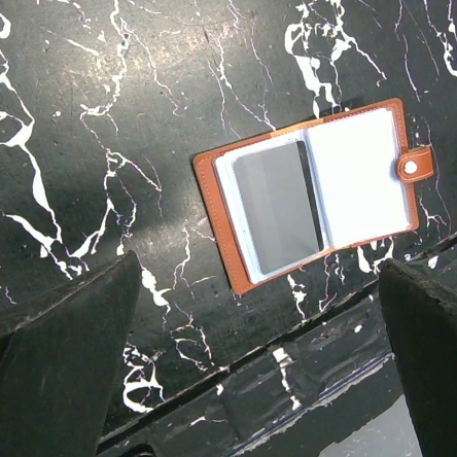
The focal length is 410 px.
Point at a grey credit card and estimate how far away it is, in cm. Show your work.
Position in the image: (275, 184)
Edges: (267, 150), (296, 260)
Apparent span = sqrt((296 - 267)^2 + (260 - 150)^2) = 114 px
Real span: about 8.4 cm
Depth = focal length * real span / apparent span = 410 * 8.4 / 114 = 30.2 cm
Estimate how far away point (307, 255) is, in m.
0.302
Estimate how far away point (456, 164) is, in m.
0.361
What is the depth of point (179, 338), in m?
0.287
